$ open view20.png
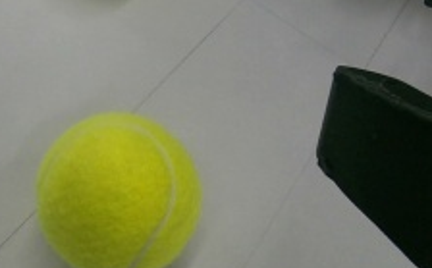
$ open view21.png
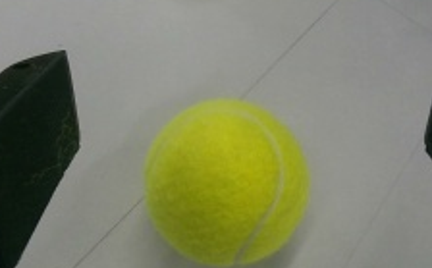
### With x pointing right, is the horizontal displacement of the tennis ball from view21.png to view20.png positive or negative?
negative

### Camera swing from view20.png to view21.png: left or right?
left

